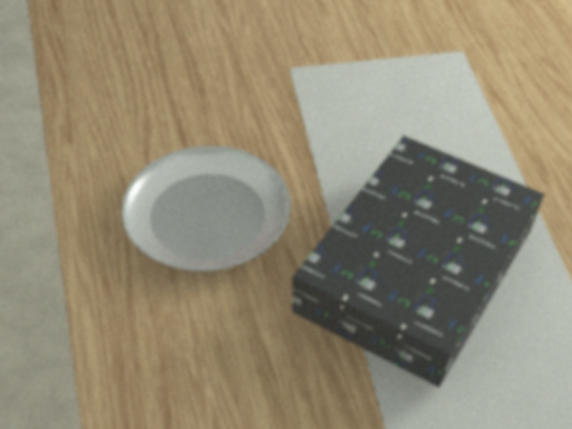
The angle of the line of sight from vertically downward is 42°.
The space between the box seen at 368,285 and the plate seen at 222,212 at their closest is 5 cm.
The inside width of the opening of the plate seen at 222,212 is 16 cm.
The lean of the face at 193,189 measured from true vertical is 90°.
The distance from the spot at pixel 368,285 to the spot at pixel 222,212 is 19 cm.
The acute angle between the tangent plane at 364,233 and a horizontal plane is 0°.
